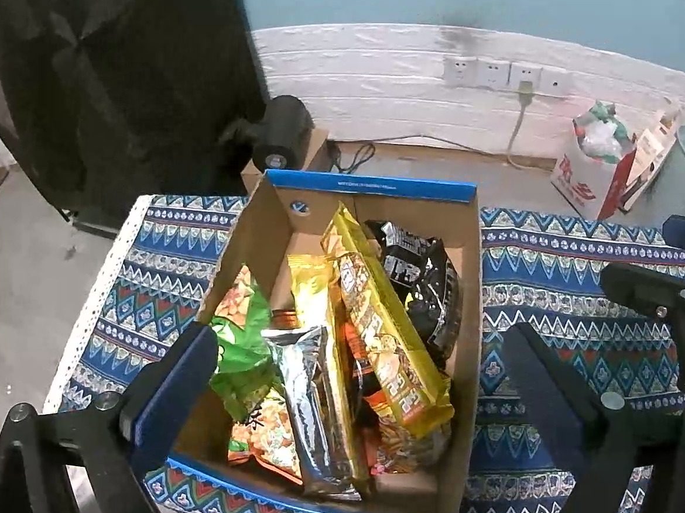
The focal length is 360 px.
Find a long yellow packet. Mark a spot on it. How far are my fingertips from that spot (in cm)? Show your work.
Where the fingertips would meet: pixel (357, 315), depth: about 13.1 cm
Long yellow packet: pixel (384, 331), depth: about 25.3 cm
Ahead = object depth - fingertip depth = 25.3 - 13.1 = 12.2 cm
Right of the fingertips: about 2.0 cm
Down from the fingertips: about 4.5 cm
Straight-line distance = sqrt(ahead^2 + right^2 + down^2) = sqrt(12.2^2 + 2.0^2 + 4.5^2) = 13.2 cm
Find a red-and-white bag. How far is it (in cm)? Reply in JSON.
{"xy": [589, 179], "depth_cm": 73.2}
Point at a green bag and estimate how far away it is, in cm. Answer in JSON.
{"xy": [241, 343], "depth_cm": 26.5}
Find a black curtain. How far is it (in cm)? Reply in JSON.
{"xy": [98, 4], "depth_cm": 37.0}
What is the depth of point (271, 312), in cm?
31.0
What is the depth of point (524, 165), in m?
0.989
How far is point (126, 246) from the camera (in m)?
0.466
